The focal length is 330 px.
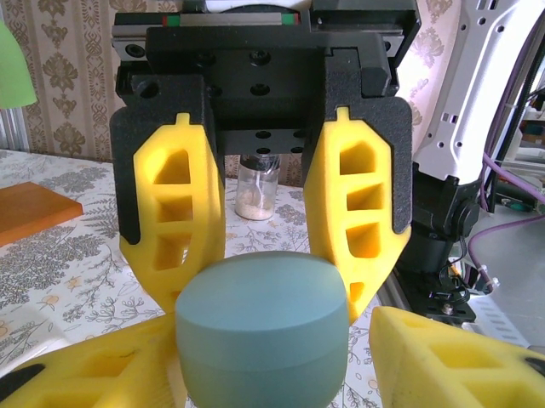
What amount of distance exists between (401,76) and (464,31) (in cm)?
33.6

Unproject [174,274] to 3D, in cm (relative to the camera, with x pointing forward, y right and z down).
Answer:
(9.3, -2.9, 2.0)

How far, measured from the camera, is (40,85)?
666mm

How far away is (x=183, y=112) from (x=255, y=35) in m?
0.031

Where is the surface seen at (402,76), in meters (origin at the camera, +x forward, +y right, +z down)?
(0.646, 0.249, -0.251)

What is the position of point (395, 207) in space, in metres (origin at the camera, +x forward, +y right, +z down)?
(0.096, 0.035, 0.001)

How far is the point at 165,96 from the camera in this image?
9.3 centimetres

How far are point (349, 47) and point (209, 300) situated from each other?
0.079 meters

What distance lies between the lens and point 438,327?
7.3cm

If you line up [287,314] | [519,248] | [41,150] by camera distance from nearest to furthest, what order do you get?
[287,314] < [519,248] < [41,150]

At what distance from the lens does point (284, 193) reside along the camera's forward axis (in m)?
0.651

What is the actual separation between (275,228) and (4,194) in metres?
0.395

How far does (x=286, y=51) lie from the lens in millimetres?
96

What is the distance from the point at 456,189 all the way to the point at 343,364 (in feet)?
1.131

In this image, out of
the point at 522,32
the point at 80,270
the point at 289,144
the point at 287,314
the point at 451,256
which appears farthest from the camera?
the point at 451,256

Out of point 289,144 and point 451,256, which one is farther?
point 451,256

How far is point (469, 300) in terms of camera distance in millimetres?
419

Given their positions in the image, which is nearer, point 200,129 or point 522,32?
point 200,129

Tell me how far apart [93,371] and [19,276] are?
37.6 cm

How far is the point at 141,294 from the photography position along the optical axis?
352 millimetres

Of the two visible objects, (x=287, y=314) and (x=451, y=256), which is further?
(x=451, y=256)

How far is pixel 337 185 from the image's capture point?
0.312 ft

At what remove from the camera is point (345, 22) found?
104 millimetres
